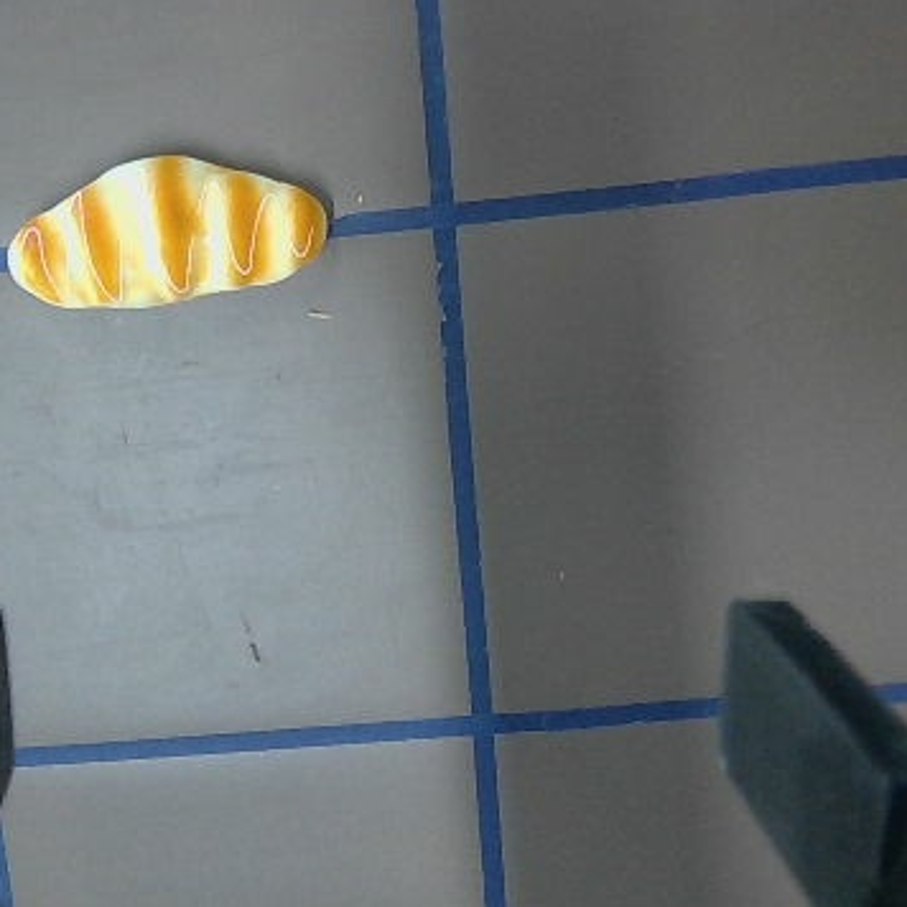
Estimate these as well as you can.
Could you estimate how far the toy bread roll @ (166, 228) is from the fingertips of the gripper, in inches?
=> That's about 13.7 in.
